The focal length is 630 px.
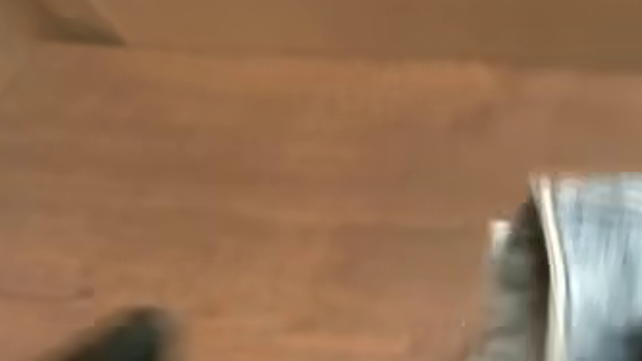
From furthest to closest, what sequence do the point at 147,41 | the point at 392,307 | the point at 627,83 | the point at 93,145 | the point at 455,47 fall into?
the point at 147,41, the point at 93,145, the point at 455,47, the point at 627,83, the point at 392,307

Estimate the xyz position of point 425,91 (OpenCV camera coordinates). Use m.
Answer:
(0.094, -0.079, 0.549)

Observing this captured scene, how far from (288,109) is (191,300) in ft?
0.609

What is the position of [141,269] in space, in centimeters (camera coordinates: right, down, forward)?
(-14.1, 7.0, 53.6)

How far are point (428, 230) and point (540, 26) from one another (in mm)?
193

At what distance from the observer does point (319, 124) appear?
563 mm

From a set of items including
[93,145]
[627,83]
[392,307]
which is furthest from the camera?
[93,145]

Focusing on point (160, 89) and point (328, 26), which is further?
point (160, 89)

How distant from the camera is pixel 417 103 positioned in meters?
0.546

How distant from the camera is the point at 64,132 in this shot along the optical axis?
64.2 centimetres

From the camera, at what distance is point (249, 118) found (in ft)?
1.928

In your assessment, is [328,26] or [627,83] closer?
[627,83]

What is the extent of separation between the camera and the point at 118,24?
661 millimetres

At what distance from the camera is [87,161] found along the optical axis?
2.012ft

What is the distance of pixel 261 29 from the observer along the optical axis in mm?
602

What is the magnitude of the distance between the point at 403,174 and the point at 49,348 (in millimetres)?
303

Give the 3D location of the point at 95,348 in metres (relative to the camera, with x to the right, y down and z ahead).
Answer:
(-0.027, 0.020, 0.083)

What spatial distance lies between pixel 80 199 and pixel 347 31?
28.2cm

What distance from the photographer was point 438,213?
48.6 cm

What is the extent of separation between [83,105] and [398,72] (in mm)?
318

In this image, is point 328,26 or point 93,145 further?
point 93,145

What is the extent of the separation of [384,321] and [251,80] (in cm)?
27.6

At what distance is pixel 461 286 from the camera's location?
0.451 metres
